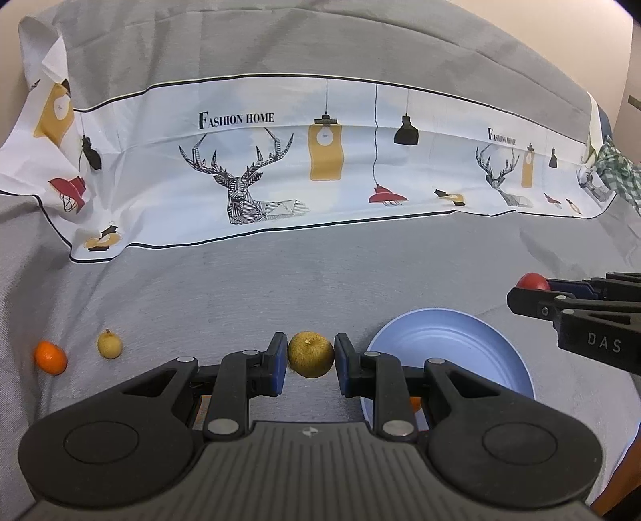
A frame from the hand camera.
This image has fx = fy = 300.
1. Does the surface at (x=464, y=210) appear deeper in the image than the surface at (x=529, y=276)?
Yep
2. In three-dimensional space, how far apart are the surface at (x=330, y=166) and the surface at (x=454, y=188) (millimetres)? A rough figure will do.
It's about 293 millimeters.
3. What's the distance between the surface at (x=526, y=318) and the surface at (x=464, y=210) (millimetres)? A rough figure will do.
Straight line: 254 millimeters.
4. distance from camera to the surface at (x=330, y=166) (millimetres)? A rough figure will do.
Looks like 523 millimeters.
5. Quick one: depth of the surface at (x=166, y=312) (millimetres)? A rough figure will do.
I'd say 300 millimeters.
